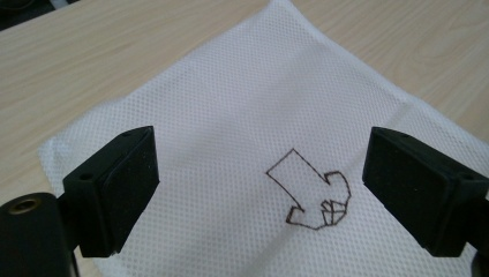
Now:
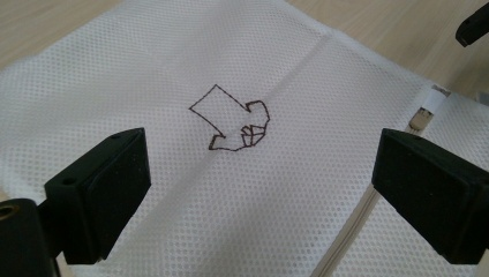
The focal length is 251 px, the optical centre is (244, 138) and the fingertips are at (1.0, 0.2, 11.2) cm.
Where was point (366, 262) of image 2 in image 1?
out of view
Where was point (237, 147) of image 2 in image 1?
[317, 225]
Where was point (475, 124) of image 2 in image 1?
out of view
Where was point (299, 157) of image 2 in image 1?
[384, 245]
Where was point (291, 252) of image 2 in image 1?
out of view
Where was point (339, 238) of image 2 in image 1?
out of view
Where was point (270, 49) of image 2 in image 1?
[348, 113]
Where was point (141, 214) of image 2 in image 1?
out of view
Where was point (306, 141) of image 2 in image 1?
[390, 226]
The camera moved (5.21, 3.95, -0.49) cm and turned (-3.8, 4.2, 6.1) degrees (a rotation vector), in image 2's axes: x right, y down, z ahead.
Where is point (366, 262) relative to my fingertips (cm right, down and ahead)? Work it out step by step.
Match in image 1: out of view, so can't triangulate
Depth by eye ≈ 17.0 cm
Right of the camera = (x - centre x) × depth / focal length = (366 - 244) × 17.0 / 251 = 8.3 cm
Down from the camera = (y - centre y) × depth / focal length = (262 - 138) × 17.0 / 251 = 8.4 cm
From the fingertips = (right, down, depth) - fingertips = (8.3, 8.4, 17.0) - (1.0, 0.2, 11.2) = (7.3, 8.2, 5.8) cm
If I closed now, would that point be between the fingertips? no
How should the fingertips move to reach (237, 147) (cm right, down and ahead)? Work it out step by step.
Match in image 1: (317, 225)
Lens distortion: small
Without the rotation = (317, 225) rotated by (3.8, -4.2, -6.1) degrees = (304, 198)
Shift in x = 304 - 237 = 67 px
Pixels from centre = 304 - 244 = 60 px
Depth = (focal length × move right - pixels from centre × move ahead) / shift = (251 × 5.21 - 60 × (-0.49)) / 67 = (1307.71 - (-29.4)) / 67 = 1337.11 / 67 = 20.0 cm
Right of the camera = (x - centre x) × depth / focal length = (237 - 244) × 20.0 / 251 = -0.6 cm
Down from the camera = (y - centre y) × depth / focal length = (147 - 138) × 20.0 / 251 = 0.7 cm
From the fingertips = (right, down, depth) - fingertips = (-0.6, 0.7, 20.0) - (1.0, 0.2, 11.2) = (-1.6, 0.5, 8.8) cm
If I closed now, would that point be between the fingertips? no
